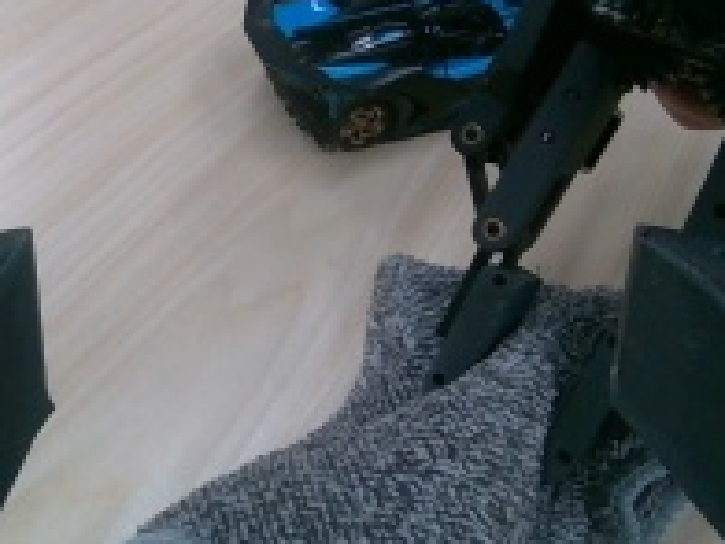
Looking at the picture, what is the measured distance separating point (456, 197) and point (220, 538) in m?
0.17

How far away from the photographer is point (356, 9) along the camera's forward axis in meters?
0.30

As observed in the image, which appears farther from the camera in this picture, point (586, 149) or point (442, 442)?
point (586, 149)

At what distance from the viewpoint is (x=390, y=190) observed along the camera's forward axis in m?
0.28

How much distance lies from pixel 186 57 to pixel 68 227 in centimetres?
10.3

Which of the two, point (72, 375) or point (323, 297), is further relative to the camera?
point (323, 297)

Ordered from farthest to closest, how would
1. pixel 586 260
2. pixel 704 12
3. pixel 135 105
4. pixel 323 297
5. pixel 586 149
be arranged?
pixel 135 105 > pixel 586 260 > pixel 323 297 > pixel 586 149 > pixel 704 12

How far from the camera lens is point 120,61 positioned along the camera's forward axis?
0.32 metres

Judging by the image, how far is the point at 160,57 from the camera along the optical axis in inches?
12.59

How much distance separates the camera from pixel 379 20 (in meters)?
0.29

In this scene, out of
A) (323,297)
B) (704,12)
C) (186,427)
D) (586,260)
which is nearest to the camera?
(704,12)

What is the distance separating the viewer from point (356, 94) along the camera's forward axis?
27.1cm

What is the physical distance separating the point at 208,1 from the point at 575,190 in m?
0.18

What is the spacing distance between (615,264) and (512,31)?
11.0cm

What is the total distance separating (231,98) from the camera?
1.005 ft

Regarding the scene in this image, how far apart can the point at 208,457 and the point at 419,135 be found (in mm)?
148

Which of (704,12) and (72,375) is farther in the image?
(72,375)

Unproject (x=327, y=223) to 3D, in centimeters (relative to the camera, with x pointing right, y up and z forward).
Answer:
(-1.2, 1.6, 26.8)

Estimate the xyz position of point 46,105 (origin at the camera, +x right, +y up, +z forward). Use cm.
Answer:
(-12.2, 6.4, 29.3)

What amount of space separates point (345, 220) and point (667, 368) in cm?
18.5

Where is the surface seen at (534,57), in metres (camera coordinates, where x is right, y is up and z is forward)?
(0.038, 0.048, 0.183)

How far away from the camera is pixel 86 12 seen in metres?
0.34

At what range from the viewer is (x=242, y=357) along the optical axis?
230mm
